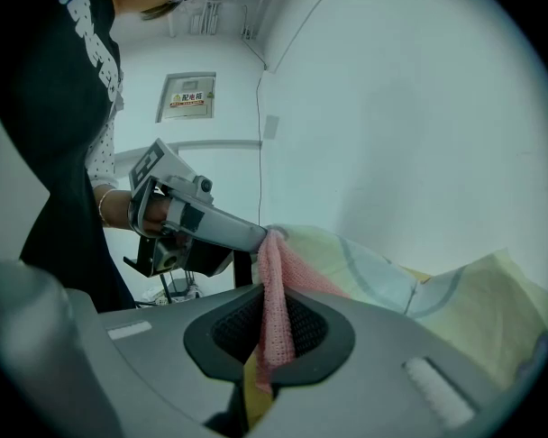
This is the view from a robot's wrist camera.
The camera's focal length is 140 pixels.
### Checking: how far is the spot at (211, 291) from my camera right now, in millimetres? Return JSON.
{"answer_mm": 1029}

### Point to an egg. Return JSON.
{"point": null}

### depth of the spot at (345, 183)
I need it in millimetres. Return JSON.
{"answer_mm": 500}

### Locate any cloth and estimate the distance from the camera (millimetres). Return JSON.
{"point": [271, 260], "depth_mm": 108}

